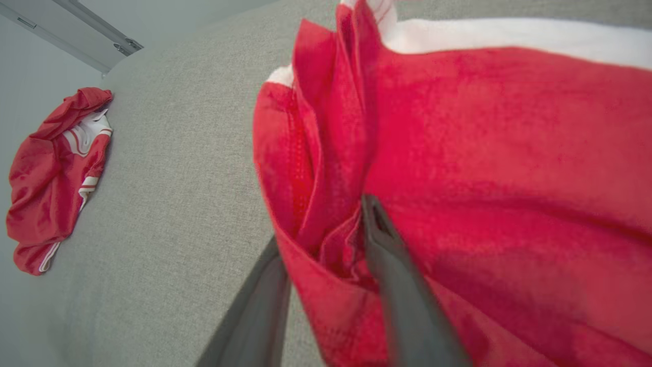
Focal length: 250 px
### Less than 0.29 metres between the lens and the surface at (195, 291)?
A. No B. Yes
B

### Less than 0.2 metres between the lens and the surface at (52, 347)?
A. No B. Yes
A

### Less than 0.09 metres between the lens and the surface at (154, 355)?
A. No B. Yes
A

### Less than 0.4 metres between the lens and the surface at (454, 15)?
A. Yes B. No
A

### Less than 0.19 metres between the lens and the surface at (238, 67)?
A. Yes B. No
B

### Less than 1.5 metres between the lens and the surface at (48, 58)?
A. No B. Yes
B

